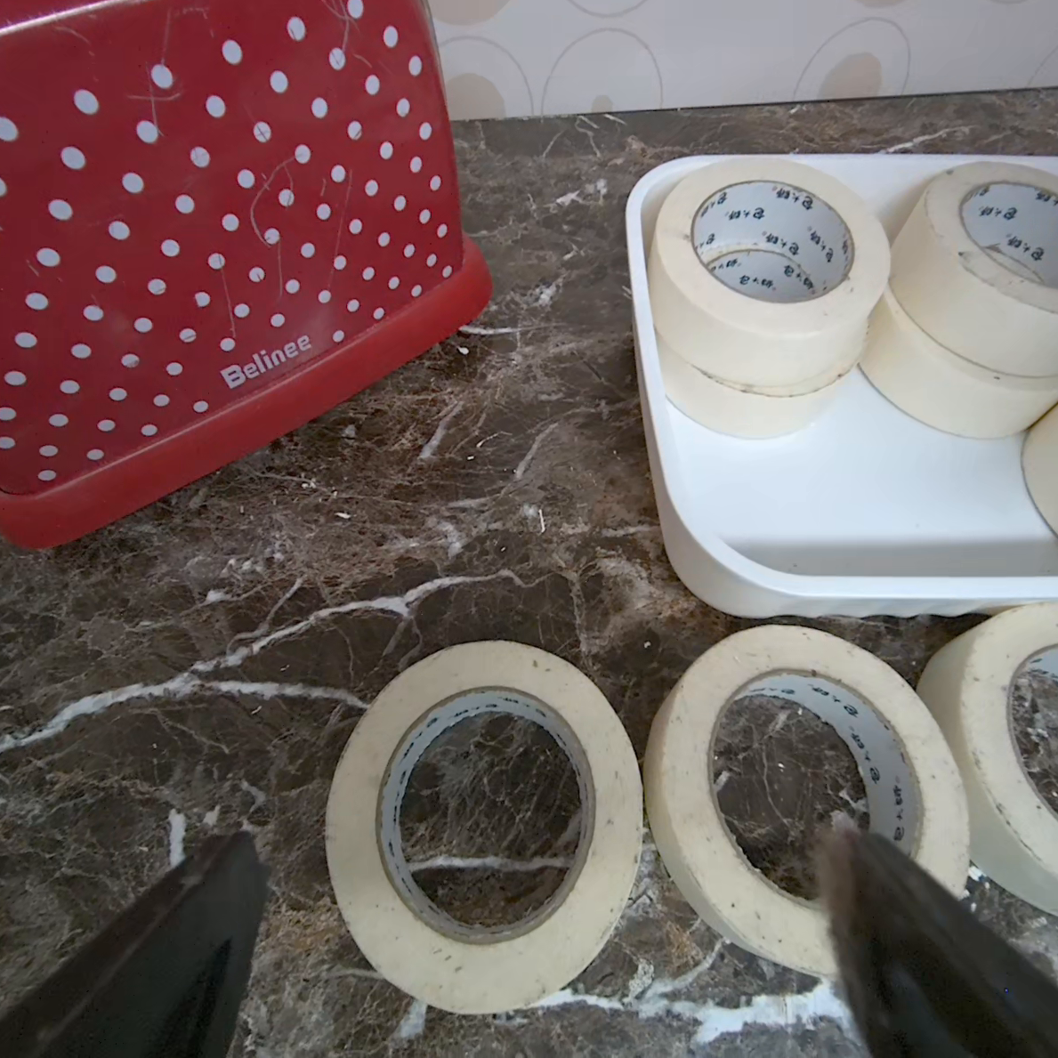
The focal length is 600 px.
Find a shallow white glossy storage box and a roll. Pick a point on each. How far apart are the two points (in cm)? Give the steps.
Shallow white glossy storage box: pixel (868, 514), depth ~ 32.0 cm
Roll: pixel (471, 971), depth ~ 19.8 cm
Difference across the image ~ 24.3 cm
Depth difference = 32.0 - 19.8 = 12.2 cm
Straight-line distance = sqrt(difference across the image**2 + depth difference**2) = sqrt(24.3**2 + 12.2**2) = 27.2 cm
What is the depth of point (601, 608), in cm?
29.3
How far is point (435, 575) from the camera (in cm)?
29.9
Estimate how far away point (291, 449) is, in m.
0.329
